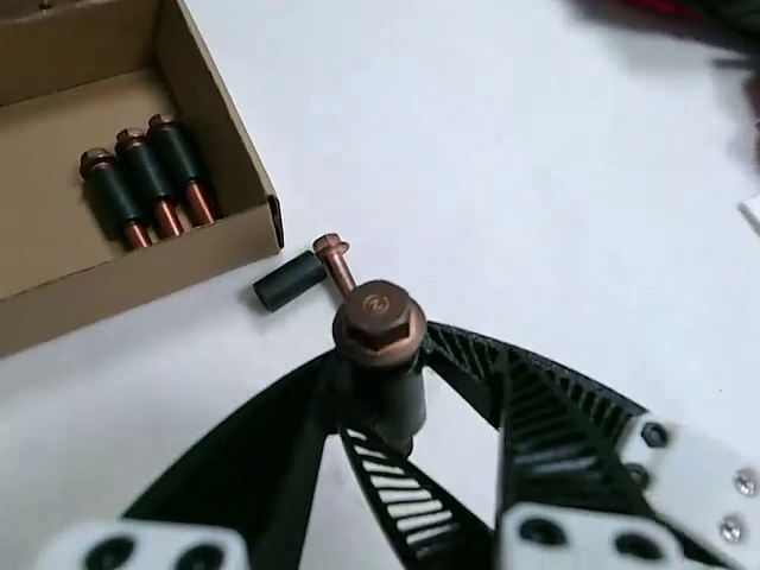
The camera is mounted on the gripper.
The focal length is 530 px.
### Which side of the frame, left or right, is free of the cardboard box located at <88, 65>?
right

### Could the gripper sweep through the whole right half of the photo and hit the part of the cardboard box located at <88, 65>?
no

